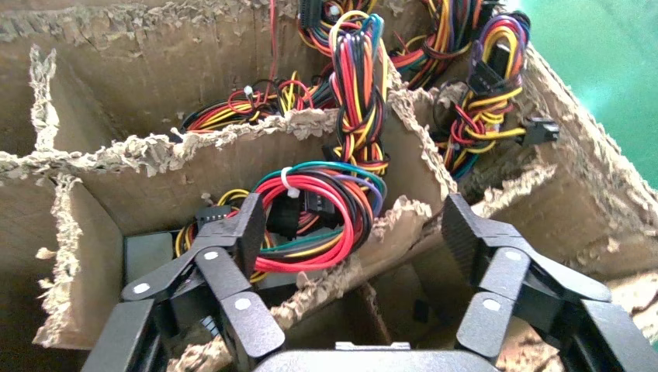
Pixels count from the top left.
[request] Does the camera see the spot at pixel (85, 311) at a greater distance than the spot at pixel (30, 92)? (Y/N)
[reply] N
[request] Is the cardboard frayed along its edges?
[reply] Yes, the cardboard edges are visibly frayed.
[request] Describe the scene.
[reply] A worn cardboard container with ragged-edged compartments holds bundles of multicolored cables with black connectors. A dark two-fingered gripper reaches in from the bottom of the view. A green surface is visible at the upper right.
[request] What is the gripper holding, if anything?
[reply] Nothing; it looks open and empty.
